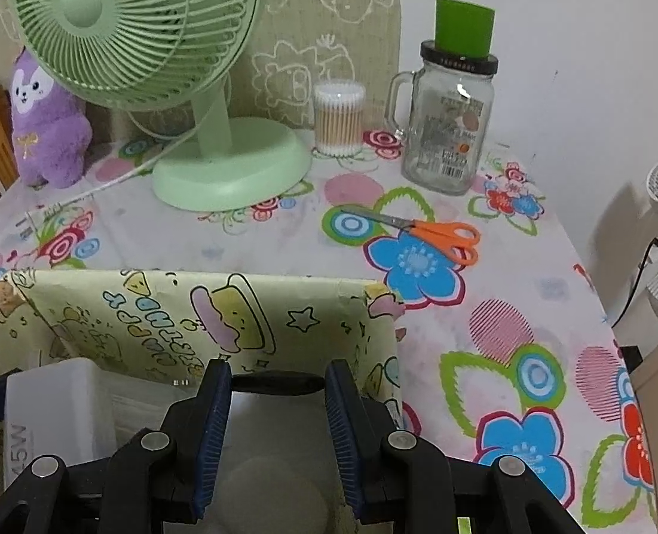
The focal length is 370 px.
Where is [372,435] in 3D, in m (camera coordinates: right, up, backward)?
(0.011, -0.040, -0.080)

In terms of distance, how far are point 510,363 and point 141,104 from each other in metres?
0.33

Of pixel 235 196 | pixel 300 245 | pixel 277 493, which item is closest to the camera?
pixel 277 493

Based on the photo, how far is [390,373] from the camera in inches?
4.62

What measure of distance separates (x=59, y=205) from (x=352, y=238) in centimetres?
33.1

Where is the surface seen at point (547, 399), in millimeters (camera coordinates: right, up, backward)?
(151, -86, -205)

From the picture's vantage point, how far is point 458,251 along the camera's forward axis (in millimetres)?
297

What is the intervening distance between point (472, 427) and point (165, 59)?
298mm

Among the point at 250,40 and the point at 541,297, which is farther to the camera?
the point at 250,40

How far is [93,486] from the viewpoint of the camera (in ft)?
0.18

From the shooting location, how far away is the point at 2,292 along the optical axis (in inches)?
5.20

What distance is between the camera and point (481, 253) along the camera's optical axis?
296 mm

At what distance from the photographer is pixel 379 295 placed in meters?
0.14

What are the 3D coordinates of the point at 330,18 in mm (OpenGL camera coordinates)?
(12, 285, -354)

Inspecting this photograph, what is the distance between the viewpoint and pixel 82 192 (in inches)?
13.99

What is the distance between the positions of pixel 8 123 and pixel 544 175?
0.83 meters

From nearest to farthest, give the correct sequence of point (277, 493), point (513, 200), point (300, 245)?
point (277, 493) → point (300, 245) → point (513, 200)

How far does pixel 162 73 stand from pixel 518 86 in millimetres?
432

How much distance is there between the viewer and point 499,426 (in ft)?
0.64

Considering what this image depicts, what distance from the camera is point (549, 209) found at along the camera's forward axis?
0.35m

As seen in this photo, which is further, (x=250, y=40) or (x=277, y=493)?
(x=250, y=40)

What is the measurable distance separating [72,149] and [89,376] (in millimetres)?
369

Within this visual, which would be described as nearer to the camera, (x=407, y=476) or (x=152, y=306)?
(x=407, y=476)
